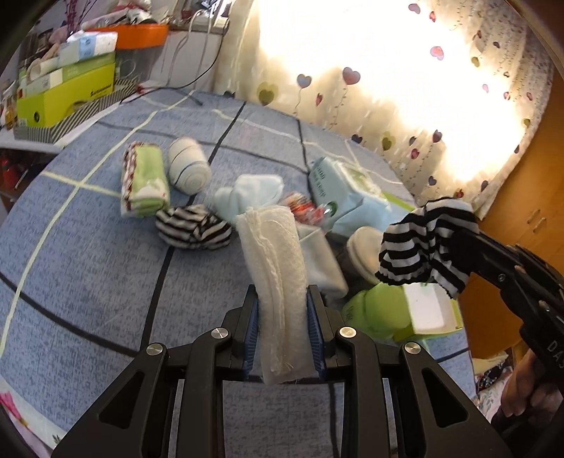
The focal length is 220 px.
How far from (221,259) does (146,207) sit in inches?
3.77

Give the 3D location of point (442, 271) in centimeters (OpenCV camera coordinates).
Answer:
(9.2, 2.0, 9.6)

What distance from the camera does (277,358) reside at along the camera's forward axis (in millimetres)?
99

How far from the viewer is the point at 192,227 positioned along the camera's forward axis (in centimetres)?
18.7

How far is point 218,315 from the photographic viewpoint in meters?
0.173

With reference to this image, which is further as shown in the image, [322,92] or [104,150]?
[322,92]

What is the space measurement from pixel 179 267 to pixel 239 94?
1.892 ft

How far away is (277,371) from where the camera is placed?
9.8 cm

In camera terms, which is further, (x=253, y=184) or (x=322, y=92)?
(x=322, y=92)

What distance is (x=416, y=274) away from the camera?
0.109 metres

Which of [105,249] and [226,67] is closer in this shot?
[105,249]

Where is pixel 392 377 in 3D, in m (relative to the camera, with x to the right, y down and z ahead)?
(0.043, 0.054, 0.062)

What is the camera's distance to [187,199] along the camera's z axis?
0.782ft

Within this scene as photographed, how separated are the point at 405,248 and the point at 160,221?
0.205m

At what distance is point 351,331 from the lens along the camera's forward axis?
0.078 m

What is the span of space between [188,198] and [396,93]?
74.4 cm

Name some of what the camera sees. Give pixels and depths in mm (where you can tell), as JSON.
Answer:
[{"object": "rolled white terry towel", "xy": [273, 268], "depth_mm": 112}, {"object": "blue checked bedspread", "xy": [88, 247]}]

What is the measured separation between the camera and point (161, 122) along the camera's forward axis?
0.323 m
